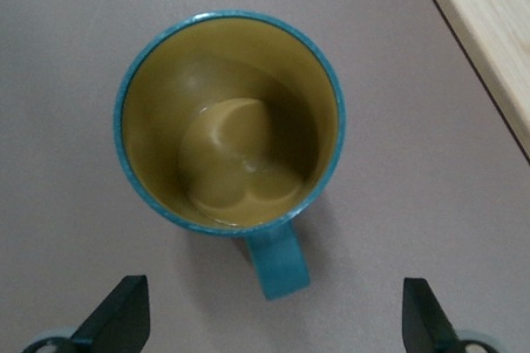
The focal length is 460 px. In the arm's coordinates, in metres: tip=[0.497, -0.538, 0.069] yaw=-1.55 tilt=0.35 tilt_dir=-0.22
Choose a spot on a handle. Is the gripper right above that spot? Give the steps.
Handle: pixel (280, 266)
Spot straight below the gripper: (275, 304)
Offset right in the image ≈ 0.002 m
Offset up in the image ≈ 0.014 m
Image right, in the arm's axes = (cos(yaw), sin(yaw)) = (cos(-1.55), sin(-1.55)) = (0.021, -1.000)
Image up, in the arm's axes = (-sin(yaw), cos(yaw)) = (1.000, 0.021)
Move = offset right × image right + offset up × image up = 0.002 × (0.021, -1.000) + 0.014 × (1.000, 0.021) = (0.014, -0.002) m
New position = tip + move = (0.497, -0.538) + (0.014, -0.002) = (0.511, -0.540) m
Length of the move = √(0.014² + (-0.002)²) = 0.014 m
Lined up (within 0.02 m)? 0.014 < 0.02, so yes
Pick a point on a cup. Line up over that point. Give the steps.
Cup: pixel (231, 102)
Spot straight below the gripper: (275, 304)
Offset right in the image ≈ -0.023 m
Offset up in the image ≈ 0.101 m
Image right, in the arm's axes = (cos(yaw), sin(yaw)) = (cos(-1.55), sin(-1.55)) = (0.021, -1.000)
Image up, in the arm's axes = (-sin(yaw), cos(yaw)) = (1.000, 0.021)
Move = offset right × image right + offset up × image up = -0.023 × (0.021, -1.000) + 0.101 × (1.000, 0.021) = (0.101, 0.025) m
New position = tip + move = (0.497, -0.538) + (0.101, 0.025) = (0.598, -0.513) m
Length of the move = √(0.101² + 0.025²) = 0.104 m
Already lined up (within 0.02 m)? 0.104 ≥ 0.02, so no
